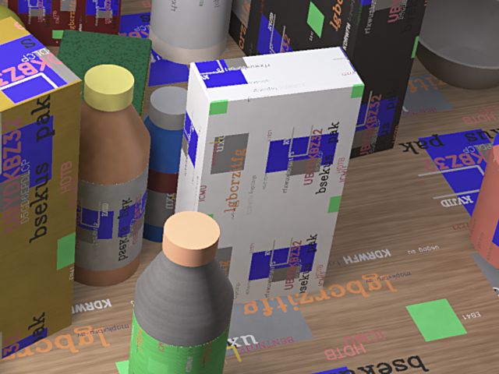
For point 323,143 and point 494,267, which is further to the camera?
point 494,267

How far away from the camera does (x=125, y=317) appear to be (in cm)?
92.2

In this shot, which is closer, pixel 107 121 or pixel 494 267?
pixel 107 121

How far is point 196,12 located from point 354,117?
0.919ft

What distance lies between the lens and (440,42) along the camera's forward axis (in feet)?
3.89

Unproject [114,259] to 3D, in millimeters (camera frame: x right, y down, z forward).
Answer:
(-88, 47, 926)

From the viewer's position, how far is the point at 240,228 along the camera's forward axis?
894 millimetres

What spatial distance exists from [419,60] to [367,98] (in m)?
0.13

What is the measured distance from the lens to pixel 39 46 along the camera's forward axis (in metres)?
0.80

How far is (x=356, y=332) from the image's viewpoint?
3.067 feet

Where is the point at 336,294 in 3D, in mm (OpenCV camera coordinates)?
(59, 72, 959)

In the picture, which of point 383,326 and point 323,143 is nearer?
point 323,143

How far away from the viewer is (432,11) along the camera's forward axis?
1.18 metres

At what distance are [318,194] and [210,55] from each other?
0.905 feet

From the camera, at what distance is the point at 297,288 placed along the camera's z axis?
3.120ft

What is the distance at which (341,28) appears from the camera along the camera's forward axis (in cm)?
100.1

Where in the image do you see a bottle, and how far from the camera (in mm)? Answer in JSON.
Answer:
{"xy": [110, 179], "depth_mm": 879}

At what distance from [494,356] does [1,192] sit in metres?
0.35
